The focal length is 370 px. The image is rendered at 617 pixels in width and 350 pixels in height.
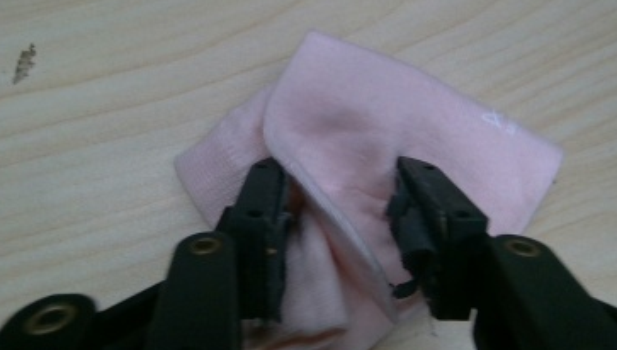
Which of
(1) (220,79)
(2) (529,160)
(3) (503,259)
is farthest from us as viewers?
(1) (220,79)

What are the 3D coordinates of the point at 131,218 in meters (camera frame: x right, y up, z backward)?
(-0.056, -0.014, -0.117)

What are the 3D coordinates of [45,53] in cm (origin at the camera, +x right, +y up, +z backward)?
(-9.6, 4.4, -13.4)

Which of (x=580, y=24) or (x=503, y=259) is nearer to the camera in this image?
(x=503, y=259)

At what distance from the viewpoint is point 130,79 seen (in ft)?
0.431

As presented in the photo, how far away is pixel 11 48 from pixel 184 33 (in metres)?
0.062

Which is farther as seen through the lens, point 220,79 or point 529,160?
point 220,79

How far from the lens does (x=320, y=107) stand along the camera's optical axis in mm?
102

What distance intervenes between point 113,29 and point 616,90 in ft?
0.624

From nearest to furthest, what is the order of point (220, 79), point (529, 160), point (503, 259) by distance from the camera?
point (503, 259) < point (529, 160) < point (220, 79)

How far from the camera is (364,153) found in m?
0.101

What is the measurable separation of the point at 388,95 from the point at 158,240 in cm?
8.2

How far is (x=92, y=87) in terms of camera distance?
0.130 m

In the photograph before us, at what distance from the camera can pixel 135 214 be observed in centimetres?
11.7

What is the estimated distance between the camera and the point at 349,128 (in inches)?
4.01

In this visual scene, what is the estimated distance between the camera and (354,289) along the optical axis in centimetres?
9.1

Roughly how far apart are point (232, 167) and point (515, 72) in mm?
112

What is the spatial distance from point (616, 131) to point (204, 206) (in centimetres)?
14.4

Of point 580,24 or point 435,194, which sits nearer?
point 435,194

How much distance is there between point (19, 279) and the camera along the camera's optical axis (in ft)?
0.361

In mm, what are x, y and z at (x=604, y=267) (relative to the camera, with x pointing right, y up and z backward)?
(94, -29, -116)

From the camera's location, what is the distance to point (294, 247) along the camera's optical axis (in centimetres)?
9.3
